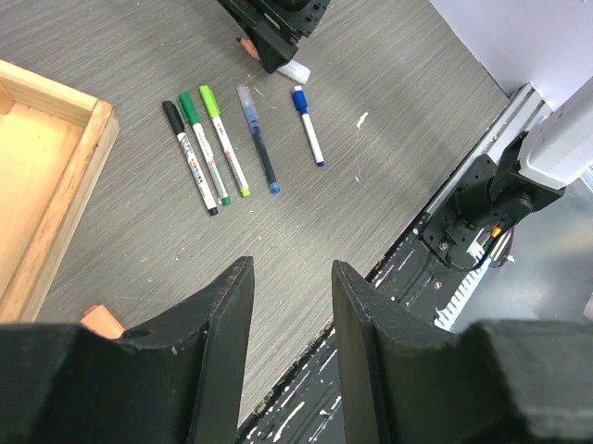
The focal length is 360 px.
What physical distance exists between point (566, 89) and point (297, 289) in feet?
1.98

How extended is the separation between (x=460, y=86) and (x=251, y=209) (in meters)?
0.43

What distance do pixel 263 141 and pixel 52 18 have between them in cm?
26.5

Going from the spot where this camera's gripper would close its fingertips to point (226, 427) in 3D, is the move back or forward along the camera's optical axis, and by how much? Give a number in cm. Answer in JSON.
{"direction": "back", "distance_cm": 5.7}

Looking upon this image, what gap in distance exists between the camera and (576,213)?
633 mm

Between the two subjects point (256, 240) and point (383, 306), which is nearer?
point (383, 306)

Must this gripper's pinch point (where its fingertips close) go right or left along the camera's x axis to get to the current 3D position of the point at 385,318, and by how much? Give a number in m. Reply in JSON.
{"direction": "right", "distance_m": 0.023}

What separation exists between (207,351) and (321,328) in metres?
0.38

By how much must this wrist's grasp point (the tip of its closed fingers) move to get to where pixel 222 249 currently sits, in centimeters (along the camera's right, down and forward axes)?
(-8.1, 1.2, 25.9)

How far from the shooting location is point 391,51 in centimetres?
56.1

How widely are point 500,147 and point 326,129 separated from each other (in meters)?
0.32

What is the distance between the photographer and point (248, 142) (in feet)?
1.46

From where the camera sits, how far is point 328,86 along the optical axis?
50.5cm

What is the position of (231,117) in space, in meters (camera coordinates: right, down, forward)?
(-0.080, -0.129, 0.444)

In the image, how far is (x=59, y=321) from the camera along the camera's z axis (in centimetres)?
34.0

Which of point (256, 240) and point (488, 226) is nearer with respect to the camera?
point (256, 240)

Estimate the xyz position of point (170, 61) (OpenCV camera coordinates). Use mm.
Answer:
(-152, -194, 432)

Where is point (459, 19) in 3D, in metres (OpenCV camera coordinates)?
(0.291, -0.366, 0.645)

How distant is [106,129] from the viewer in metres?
0.34

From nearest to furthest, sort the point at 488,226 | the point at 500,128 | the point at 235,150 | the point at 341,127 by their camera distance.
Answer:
the point at 235,150 < the point at 341,127 < the point at 488,226 < the point at 500,128

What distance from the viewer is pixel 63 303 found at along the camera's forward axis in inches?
13.53

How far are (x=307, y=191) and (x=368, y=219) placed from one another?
0.09 m

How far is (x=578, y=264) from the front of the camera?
607 millimetres

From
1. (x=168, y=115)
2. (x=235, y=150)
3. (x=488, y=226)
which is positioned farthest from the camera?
(x=488, y=226)

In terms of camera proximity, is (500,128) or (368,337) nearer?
(368,337)

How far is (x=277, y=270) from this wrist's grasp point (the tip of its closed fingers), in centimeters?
27.9

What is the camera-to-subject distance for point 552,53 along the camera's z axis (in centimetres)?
60.5
